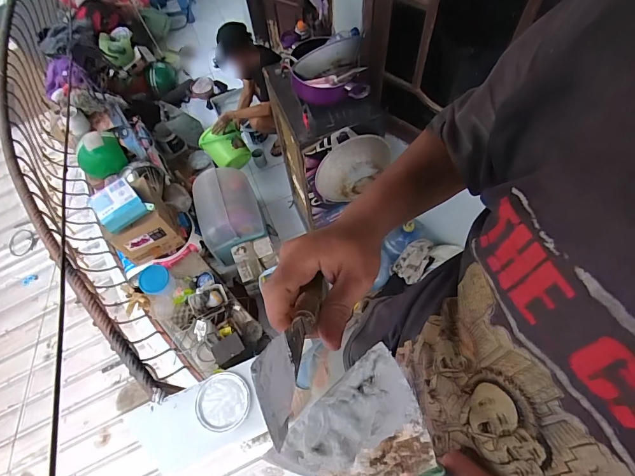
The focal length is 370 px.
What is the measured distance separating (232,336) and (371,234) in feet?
5.158

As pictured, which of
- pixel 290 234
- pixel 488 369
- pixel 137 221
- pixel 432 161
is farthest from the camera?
pixel 290 234

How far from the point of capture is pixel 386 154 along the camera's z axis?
1.496 metres

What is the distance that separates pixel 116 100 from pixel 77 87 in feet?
0.728

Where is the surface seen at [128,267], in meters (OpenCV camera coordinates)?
(-1.034, 0.162, 2.044)

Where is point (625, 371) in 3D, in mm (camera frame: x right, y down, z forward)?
(149, 65, 181)

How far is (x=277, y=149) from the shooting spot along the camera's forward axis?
8.744 ft

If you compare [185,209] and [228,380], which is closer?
[228,380]

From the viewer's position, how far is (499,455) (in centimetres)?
24.8

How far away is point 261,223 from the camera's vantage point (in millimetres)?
2244

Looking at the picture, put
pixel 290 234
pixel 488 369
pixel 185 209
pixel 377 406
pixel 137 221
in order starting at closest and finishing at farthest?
1. pixel 377 406
2. pixel 488 369
3. pixel 137 221
4. pixel 185 209
5. pixel 290 234

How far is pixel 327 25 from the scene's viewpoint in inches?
58.29

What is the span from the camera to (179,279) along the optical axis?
1846 mm

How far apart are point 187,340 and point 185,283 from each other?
0.276 meters

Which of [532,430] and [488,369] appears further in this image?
[488,369]

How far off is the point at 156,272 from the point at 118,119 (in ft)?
3.949

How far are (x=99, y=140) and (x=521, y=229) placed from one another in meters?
2.282

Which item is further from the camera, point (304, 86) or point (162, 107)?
point (162, 107)

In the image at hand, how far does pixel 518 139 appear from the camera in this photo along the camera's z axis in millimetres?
250

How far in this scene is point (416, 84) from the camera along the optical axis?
4.941 feet

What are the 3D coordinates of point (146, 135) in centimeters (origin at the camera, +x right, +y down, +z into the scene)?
(-111.0, -66.2, 241.4)

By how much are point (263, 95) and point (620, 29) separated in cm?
257.3

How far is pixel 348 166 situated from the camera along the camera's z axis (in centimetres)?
143.0
